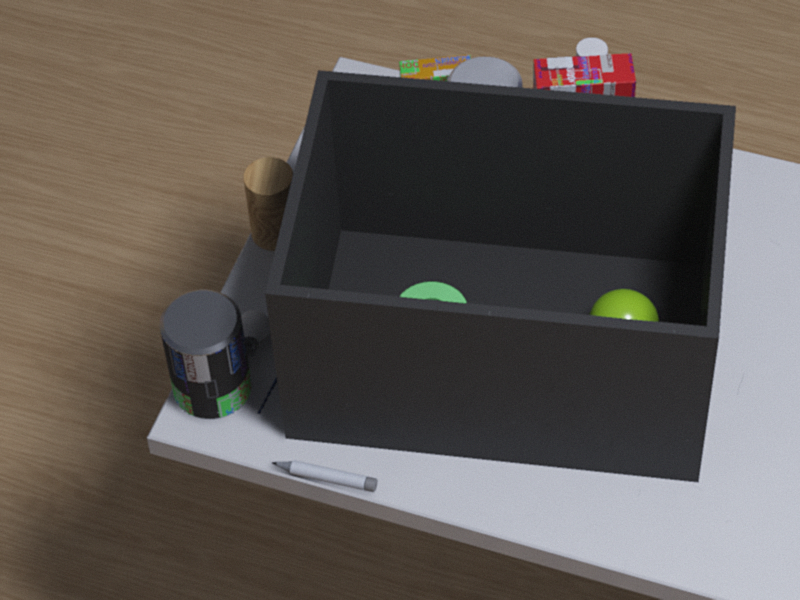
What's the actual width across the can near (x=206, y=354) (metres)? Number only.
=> 0.07
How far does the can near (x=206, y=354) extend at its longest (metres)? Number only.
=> 0.12
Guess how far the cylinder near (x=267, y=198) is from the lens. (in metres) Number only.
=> 2.03
